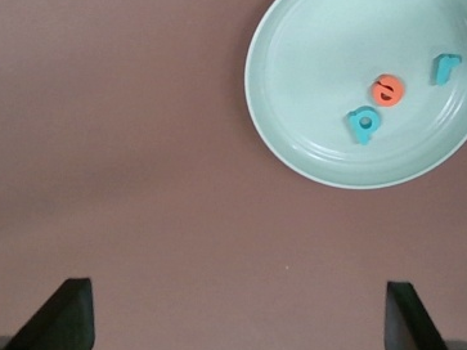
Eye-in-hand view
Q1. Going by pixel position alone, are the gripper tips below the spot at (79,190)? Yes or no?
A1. Yes.

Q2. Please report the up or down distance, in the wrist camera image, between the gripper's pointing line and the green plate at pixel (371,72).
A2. Up: 0.062 m.

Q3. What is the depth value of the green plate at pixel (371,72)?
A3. About 0.413 m.

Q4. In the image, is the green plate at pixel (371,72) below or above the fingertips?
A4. Above.

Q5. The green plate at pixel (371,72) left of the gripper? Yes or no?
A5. No.

